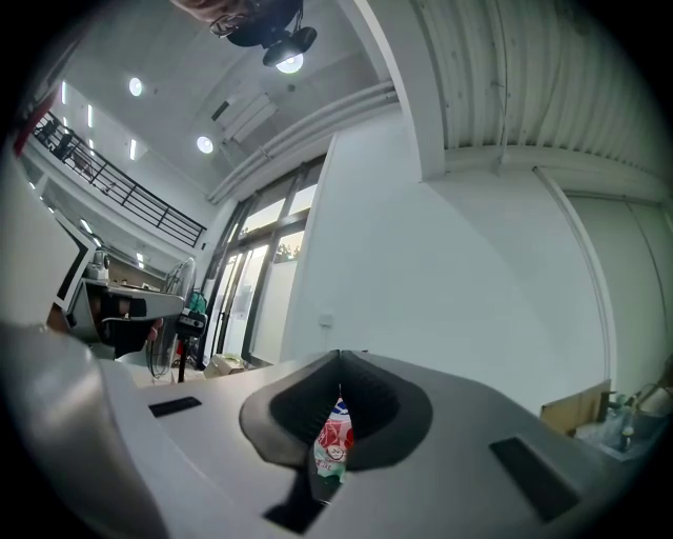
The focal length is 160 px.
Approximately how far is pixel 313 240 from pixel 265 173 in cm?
348.9

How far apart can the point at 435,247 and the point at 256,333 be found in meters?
2.219

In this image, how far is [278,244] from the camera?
2.442 meters

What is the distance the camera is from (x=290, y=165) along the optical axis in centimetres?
338.2

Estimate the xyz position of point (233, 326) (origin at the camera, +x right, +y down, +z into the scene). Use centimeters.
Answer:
(-168.0, 87.6, 217.8)

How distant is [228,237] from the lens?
3657 mm

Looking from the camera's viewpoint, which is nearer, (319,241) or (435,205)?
(435,205)

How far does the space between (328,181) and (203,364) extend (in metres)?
3.934

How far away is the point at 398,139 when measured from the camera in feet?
5.372

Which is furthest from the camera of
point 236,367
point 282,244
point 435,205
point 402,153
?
point 282,244

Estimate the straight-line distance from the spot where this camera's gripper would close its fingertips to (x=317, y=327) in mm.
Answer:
1085

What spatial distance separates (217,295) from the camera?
285.4 cm

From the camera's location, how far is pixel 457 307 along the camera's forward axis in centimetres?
76.5

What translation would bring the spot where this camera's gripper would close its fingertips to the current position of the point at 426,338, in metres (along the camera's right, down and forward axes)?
(0.487, 0.318, 0.676)

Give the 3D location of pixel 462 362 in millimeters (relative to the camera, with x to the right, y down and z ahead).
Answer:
(642, 478, 645)

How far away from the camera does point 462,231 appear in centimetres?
91.0

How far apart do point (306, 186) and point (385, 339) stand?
292.2 centimetres

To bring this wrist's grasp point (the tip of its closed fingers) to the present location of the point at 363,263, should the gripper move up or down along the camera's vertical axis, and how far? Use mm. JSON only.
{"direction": "up", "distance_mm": 111}

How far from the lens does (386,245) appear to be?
1128mm

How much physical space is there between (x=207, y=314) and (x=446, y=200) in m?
4.171

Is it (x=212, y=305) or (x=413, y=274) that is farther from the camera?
(x=212, y=305)

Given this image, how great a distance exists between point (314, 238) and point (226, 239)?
3576 mm

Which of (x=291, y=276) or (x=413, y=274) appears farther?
(x=291, y=276)

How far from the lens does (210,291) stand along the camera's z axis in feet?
9.896

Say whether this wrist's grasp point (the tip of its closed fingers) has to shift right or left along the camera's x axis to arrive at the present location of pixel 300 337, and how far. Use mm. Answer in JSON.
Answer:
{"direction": "left", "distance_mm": 297}

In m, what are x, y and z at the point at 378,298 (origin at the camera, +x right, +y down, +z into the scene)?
(0.246, 0.174, 1.005)

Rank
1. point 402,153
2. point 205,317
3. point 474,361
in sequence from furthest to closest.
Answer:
point 402,153 → point 205,317 → point 474,361
